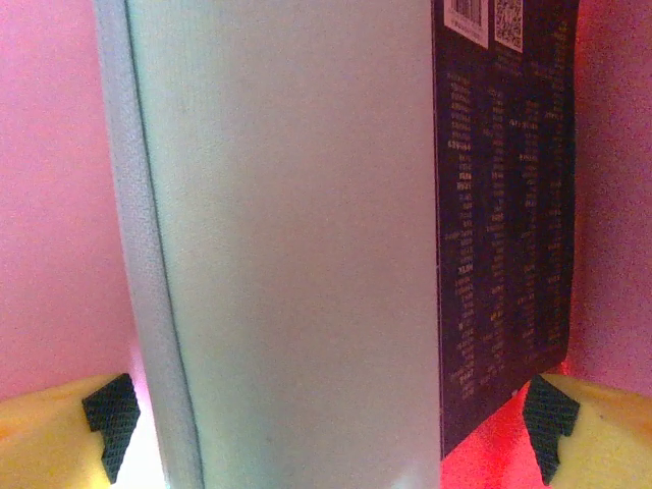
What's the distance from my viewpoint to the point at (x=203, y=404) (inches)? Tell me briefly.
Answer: Estimated at 3.7 inches.
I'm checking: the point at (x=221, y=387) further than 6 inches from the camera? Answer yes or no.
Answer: No
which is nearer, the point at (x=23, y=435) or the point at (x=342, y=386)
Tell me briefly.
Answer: the point at (x=23, y=435)
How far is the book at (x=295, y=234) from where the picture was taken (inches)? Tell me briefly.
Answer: It's 3.5 inches away.
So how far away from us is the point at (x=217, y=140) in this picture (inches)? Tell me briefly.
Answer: Around 3.3 inches.
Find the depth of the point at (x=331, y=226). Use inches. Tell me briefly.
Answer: It's 3.6 inches away.
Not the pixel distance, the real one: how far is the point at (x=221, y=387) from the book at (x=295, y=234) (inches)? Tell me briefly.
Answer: Somewhere around 1.6 inches.
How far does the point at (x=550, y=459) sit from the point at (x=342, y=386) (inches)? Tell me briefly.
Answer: Straight line: 1.9 inches.
